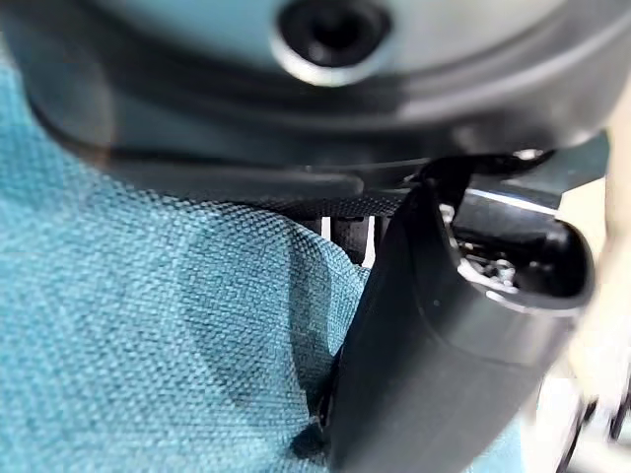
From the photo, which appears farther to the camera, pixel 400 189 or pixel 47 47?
pixel 400 189

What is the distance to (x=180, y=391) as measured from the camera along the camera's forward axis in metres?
0.06

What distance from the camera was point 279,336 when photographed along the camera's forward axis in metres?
0.08

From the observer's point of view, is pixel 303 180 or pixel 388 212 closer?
pixel 303 180

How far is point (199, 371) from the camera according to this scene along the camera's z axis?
0.211 feet

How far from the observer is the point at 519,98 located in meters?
0.05

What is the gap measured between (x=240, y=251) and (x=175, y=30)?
0.150 feet

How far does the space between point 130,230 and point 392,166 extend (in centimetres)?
5.5

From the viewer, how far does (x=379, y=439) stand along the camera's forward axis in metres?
0.07

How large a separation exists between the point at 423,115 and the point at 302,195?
2.9 centimetres

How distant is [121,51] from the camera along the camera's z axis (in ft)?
0.15

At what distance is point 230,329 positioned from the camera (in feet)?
0.23

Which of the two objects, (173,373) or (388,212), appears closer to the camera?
(173,373)

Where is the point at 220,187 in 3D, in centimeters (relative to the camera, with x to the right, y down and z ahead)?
(-2.3, -1.3, 6.4)

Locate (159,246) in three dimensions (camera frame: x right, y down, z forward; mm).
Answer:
(-37, 0, 65)

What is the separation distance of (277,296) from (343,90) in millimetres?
52

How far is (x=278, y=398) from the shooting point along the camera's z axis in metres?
0.08
